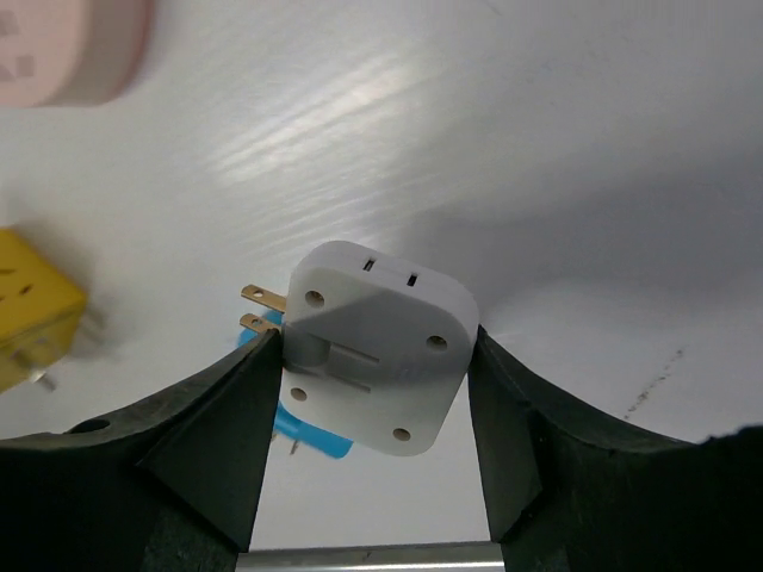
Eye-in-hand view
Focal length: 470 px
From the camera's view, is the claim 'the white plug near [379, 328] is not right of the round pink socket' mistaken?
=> yes
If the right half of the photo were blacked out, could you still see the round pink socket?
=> yes
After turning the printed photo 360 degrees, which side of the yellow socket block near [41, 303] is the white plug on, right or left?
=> right
